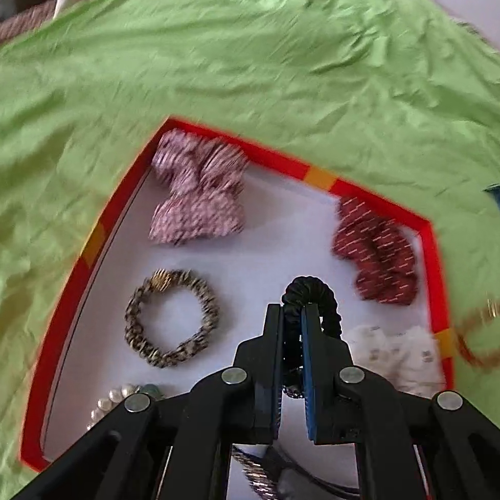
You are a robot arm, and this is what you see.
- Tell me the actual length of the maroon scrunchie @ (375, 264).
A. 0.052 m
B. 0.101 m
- B
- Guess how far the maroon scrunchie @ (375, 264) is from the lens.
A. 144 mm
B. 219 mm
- B
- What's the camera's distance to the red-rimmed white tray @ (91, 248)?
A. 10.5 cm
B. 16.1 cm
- B
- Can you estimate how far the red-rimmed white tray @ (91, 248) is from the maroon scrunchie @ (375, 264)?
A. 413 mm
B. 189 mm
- B
